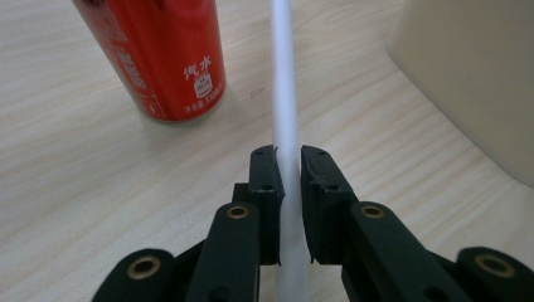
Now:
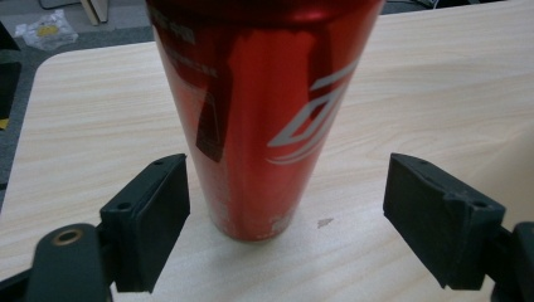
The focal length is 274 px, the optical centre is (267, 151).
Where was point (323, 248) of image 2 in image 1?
[258, 113]
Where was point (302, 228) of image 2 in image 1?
[236, 100]
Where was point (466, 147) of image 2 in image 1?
[389, 11]
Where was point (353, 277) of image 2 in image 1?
hidden
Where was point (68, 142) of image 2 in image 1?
out of view
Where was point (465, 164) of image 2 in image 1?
[389, 25]
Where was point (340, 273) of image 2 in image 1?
hidden
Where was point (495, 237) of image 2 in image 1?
on the gripper
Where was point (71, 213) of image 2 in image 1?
out of view
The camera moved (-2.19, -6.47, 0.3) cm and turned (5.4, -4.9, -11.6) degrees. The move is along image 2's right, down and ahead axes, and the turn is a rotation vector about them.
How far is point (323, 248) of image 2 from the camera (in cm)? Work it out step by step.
Same point in image 1: (258, 113)
Lens distortion: small
Corrected for the turn = (258, 113) rotated by (-5.4, 4.9, 11.6) degrees = (286, 140)
Shift in y = 140 - 248 = -108 px
Pixels from centre = 140 - 151 = -11 px
Depth = (focal length · move down - pixels from centre · move ahead) / shift = (274 · (-6.47) - (-11) · 0.3) / (-108) = (-1772.78 - (-3.3)) / (-108) = -1769.48 / (-108) = 16.4 cm
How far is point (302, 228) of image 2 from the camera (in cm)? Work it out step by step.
Same point in image 1: (236, 100)
Lens distortion: small
Corrected for the turn = (236, 100) rotated by (-5.4, 4.9, 11.6) degrees = (268, 124)
Shift in y = 124 - 228 = -104 px
Pixels from centre = 124 - 151 = -27 px
Depth = (focal length · move down - pixels from centre · move ahead) / shift = (274 · (-6.47) - (-27) · 0.3) / (-104) = (-1772.78 - (-8.1)) / (-104) = -1764.68 / (-104) = 17.0 cm
